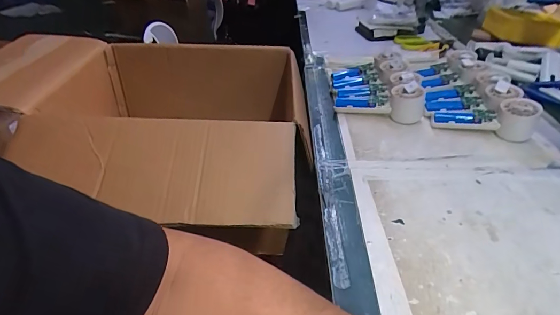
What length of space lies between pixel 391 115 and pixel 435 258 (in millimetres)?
303

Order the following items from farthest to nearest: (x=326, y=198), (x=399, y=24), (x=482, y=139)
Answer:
(x=399, y=24) → (x=482, y=139) → (x=326, y=198)

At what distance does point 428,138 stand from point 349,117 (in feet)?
0.453

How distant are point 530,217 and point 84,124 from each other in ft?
1.966

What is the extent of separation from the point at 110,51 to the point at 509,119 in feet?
2.524

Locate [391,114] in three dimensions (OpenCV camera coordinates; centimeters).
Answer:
(19.8, -7.6, 62.6)

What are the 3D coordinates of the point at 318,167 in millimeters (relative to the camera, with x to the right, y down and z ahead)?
(57, 16, 527)

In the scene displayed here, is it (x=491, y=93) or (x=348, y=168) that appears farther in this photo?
(x=491, y=93)

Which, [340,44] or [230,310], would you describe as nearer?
[230,310]

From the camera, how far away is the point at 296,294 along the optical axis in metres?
0.284

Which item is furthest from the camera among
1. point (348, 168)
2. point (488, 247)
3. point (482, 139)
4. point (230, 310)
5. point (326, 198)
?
point (482, 139)

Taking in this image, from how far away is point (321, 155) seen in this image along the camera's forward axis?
0.549 meters

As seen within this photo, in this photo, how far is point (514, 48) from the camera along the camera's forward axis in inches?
32.40

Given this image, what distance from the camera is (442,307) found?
1.134ft

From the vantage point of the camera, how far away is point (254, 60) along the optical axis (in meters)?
0.738

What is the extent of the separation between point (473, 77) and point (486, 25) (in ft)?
1.417

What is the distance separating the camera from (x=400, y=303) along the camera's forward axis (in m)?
0.348

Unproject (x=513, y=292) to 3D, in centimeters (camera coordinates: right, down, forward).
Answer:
(23.6, 13.6, 35.6)

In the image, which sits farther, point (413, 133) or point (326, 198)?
point (413, 133)

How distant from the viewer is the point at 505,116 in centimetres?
56.4

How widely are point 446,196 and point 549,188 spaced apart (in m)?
0.145

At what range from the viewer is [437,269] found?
380 mm

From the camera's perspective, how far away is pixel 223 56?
2.450 feet
